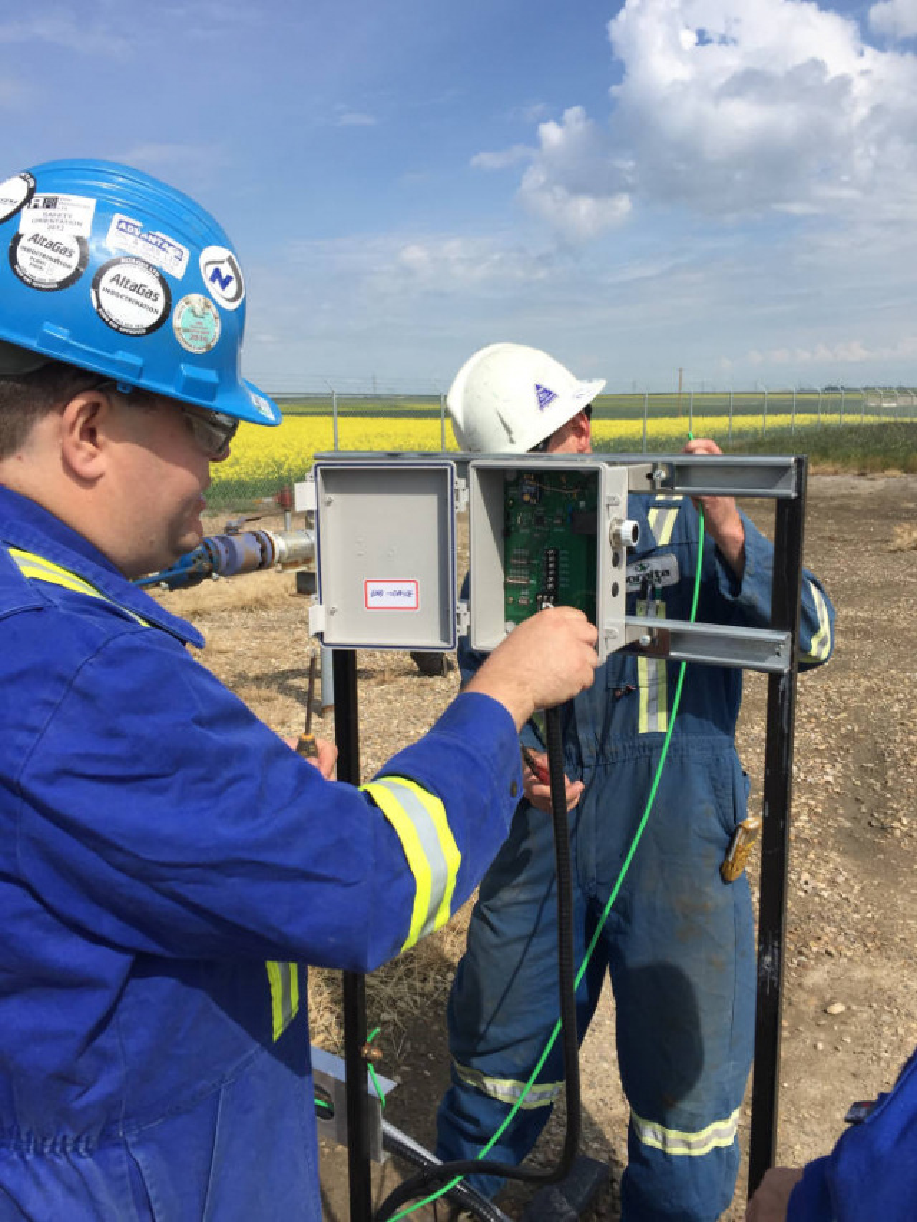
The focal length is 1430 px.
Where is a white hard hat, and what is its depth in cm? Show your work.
Location: (513, 398)
Edges: (449, 411), (603, 380)
Apparent span = sqrt((603 - 449)^2 + (411 - 380)^2) = 157 px
Real span: about 25.7 cm
Depth = focal length * real span / apparent span = 1430 * 25.7 / 157 = 234.1 cm
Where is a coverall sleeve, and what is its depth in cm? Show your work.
Location: (248, 818)
Edges: (20, 792), (493, 848)
Apparent span = sqrt((493 - 20)^2 + (848 - 792)^2) = 476 px
Real span: about 45.2 cm
Depth = focal length * real span / apparent span = 1430 * 45.2 / 476 = 135.8 cm
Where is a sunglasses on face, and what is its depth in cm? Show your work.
Location: (195, 420)
Edges: (92, 383), (231, 439)
Apparent span = sqrt((231 - 92)^2 + (439 - 383)^2) = 150 px
Real span: about 16.5 cm
Depth = focal length * real span / apparent span = 1430 * 16.5 / 150 = 157.3 cm
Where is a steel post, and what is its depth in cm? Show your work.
Location: (777, 835)
Edges: (748, 1191), (800, 457)
Apparent span = sqrt((800 - 748)^2 + (1191 - 457)^2) = 736 px
Real span: about 91.0 cm
Depth = focal length * real span / apparent span = 1430 * 91.0 / 736 = 176.8 cm
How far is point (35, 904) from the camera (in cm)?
135.4
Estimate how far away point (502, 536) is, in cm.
197.5
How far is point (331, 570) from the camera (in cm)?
194.0
